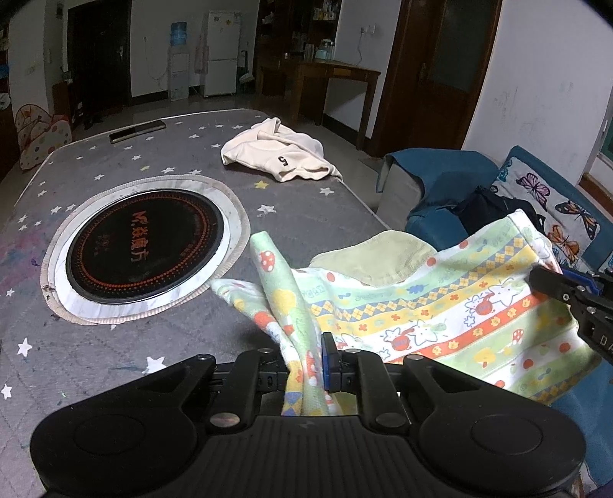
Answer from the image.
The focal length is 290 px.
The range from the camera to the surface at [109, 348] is 217 millimeters.
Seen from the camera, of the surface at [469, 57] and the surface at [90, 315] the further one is the surface at [469, 57].
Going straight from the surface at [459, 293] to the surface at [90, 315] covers 360 millimeters.
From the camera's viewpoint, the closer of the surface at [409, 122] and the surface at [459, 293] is the surface at [459, 293].
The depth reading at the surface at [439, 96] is 1746 millimeters.
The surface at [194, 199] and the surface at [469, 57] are 2142 millimeters apart.
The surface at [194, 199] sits 408 millimeters from the camera.
